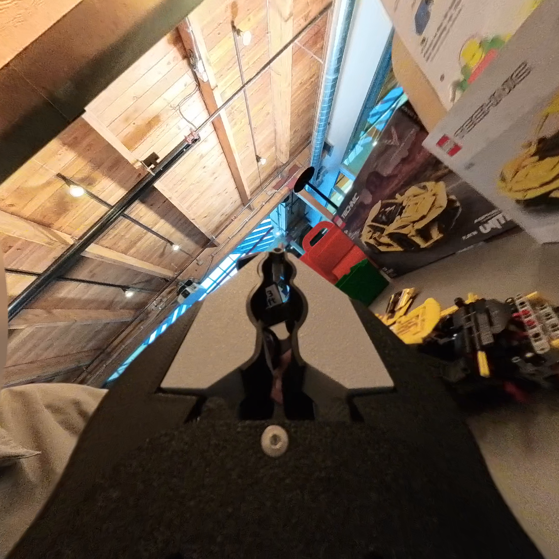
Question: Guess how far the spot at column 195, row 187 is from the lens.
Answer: 4.11 meters

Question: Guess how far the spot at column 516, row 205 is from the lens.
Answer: 0.27 meters

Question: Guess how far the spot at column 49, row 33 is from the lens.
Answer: 1.29 meters

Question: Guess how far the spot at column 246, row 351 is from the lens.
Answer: 0.07 meters

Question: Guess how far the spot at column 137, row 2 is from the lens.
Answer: 1.29 meters

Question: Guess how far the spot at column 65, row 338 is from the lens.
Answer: 4.16 meters

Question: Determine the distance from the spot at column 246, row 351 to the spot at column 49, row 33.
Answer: 2.22 meters

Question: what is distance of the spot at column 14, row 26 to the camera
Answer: 1.21 meters

